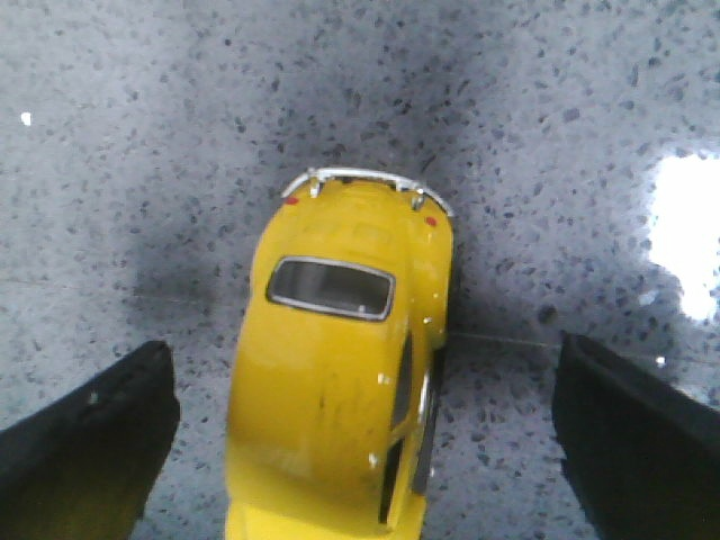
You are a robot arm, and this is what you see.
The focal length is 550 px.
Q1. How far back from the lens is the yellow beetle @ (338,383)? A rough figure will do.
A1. About 10 cm.

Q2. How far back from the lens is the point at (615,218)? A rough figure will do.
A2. About 12 cm.

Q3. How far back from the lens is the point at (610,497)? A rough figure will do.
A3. About 9 cm.

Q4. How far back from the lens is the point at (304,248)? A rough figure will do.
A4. About 11 cm.

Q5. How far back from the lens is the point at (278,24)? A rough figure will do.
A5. About 14 cm.

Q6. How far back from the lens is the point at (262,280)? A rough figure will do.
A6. About 11 cm.

